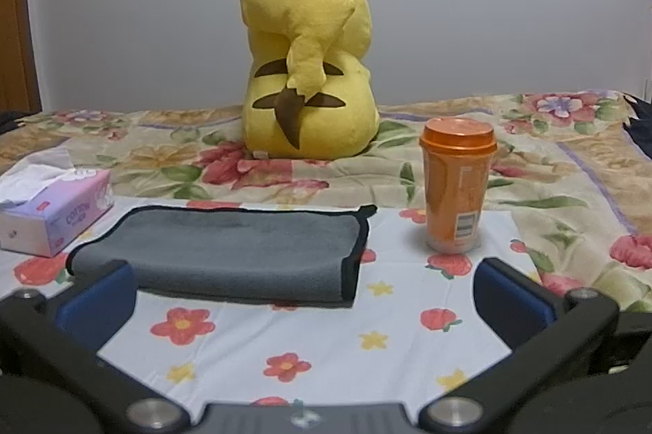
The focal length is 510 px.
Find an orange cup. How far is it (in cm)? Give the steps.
Location: (460, 146)
Endpoints: (424, 185), (486, 185)
Apparent span = 486 - 424 = 62 px
Real span ~ 6.5 cm
Distance = focal length * real span / apparent span = 510 * 6.5 / 62 = 53.5 cm
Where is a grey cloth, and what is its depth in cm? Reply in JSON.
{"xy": [229, 252], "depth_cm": 52.5}
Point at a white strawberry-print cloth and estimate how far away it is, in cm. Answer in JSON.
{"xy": [410, 340], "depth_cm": 39.6}
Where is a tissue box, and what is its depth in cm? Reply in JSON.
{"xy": [41, 224], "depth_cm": 52.3}
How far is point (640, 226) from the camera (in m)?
0.568
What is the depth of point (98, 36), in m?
1.945
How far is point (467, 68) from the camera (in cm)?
180.7
